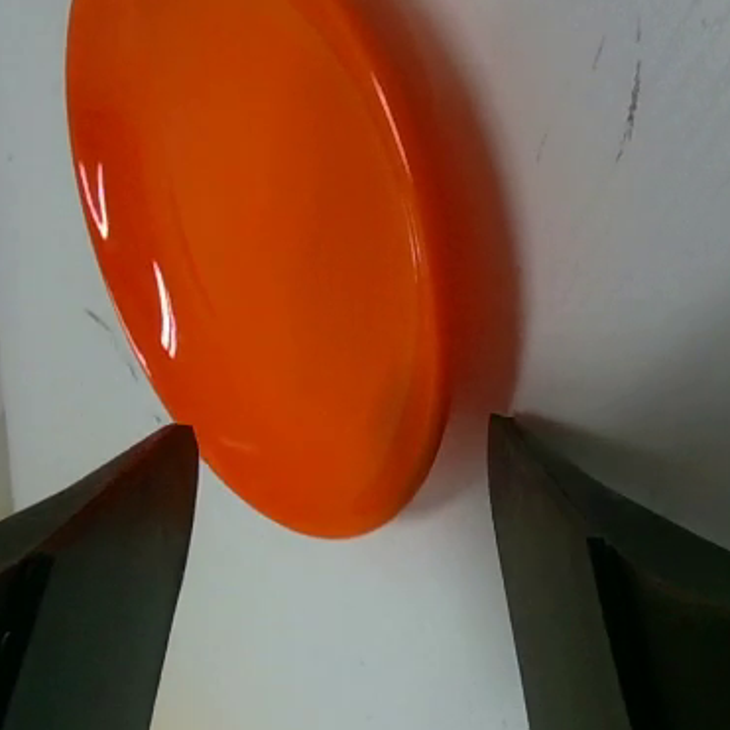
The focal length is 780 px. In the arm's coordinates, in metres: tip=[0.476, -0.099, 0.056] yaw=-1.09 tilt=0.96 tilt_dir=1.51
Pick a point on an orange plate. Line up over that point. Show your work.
Orange plate: at (250, 152)
Where the gripper would land: (407, 408)
Gap right in the image ≈ -0.058 m
Gap up in the image ≈ 0.043 m
Image right, in the arm's axes = (cos(yaw), sin(yaw)) = (cos(-1.09), sin(-1.09)) = (0.462, -0.887)
Image up, in the arm's axes = (-sin(yaw), cos(yaw)) = (0.887, 0.462)
Move = gap right × image right + gap up × image up = -0.058 × (0.462, -0.887) + 0.043 × (0.887, 0.462) = (0.011, 0.071) m
Goal = tip + move = (0.476, -0.099) + (0.011, 0.071) = (0.487, -0.028) m
Length of the move = √(0.011² + 0.071²) = 0.072 m
Lined up before moving (within 0.02 m)? 0.072 ≥ 0.02, so no
